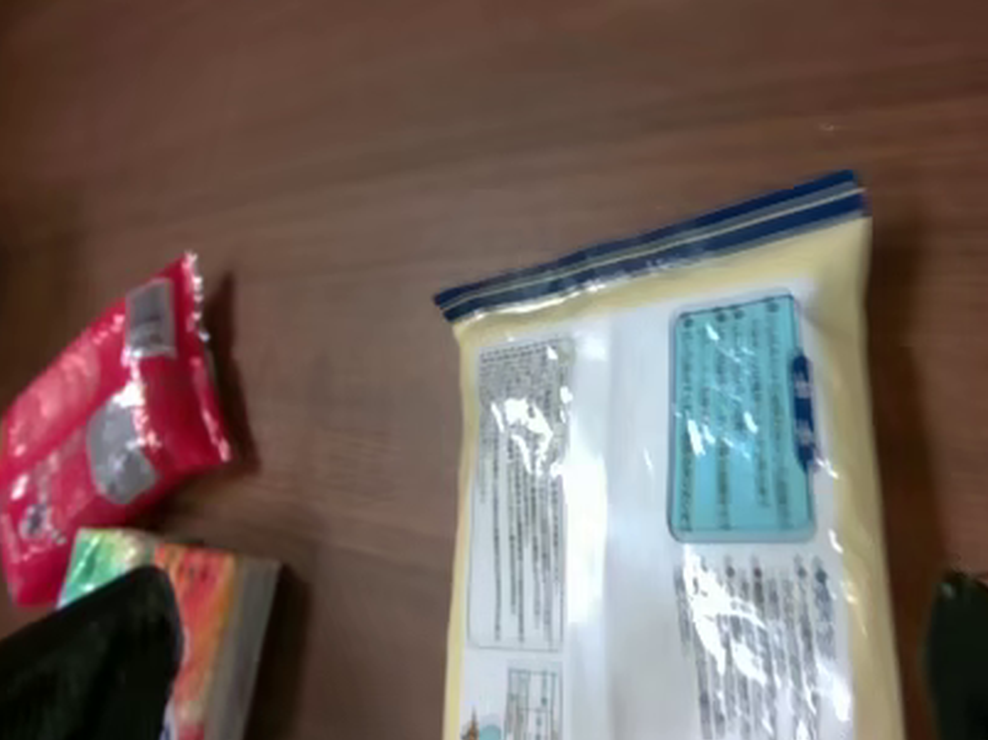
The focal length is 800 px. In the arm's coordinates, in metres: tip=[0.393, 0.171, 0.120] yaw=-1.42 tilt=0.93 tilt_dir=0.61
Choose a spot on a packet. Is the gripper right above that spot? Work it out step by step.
Packet: at (669, 613)
Going straight down, the gripper lands at: (782, 617)
Gap right in the picture: about -0.026 m
Gap up in the picture: about 0.001 m
Picture right, in the arm's axes = (cos(yaw), sin(yaw)) = (cos(-1.42), sin(-1.42)) = (0.150, -0.989)
Picture up, in the arm's axes = (-sin(yaw), cos(yaw)) = (0.989, 0.150)
Move = gap right * picture right + gap up * picture up = -0.026 * (0.150, -0.989) + 0.001 * (0.989, 0.150) = (-0.003, 0.026) m
Target = tip + move = (0.393, 0.171) + (-0.003, 0.026) = (0.390, 0.197) m
Length of the move = sqrt((-0.003)^2 + 0.026^2) = 0.026 m
Lined up (within 0.02 m)? 0.026 >= 0.02, so no
